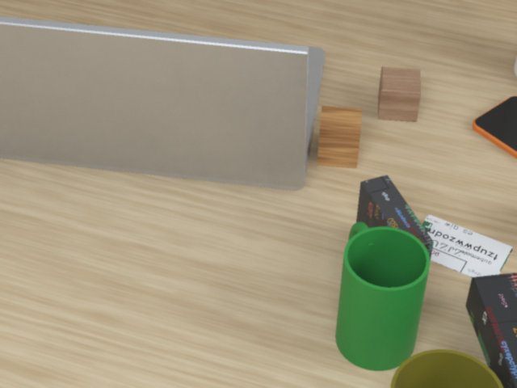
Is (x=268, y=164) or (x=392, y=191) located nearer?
(x=392, y=191)

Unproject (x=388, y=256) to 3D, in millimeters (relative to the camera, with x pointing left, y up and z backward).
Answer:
(-108, -52, -910)

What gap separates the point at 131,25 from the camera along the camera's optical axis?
1.26 meters

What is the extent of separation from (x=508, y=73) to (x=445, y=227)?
0.847ft

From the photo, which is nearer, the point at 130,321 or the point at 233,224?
the point at 130,321

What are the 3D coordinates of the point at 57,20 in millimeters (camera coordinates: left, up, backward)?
(233, 201, -1265)

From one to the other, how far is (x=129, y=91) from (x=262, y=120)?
121mm

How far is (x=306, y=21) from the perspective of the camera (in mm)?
1271

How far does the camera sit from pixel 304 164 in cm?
102.4

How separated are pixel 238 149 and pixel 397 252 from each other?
7.80 inches

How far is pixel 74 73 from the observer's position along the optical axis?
95.4 cm

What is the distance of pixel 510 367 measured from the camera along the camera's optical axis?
0.87 m

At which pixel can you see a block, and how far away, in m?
(339, 137), 1.064 m

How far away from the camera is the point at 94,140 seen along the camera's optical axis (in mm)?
1040

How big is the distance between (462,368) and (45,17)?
68.2cm

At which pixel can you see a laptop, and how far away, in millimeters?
[157,102], 973 millimeters

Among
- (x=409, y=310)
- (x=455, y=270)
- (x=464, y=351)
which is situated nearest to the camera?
(x=409, y=310)

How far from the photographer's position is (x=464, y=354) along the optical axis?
0.83m

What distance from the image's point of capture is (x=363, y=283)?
0.85 metres
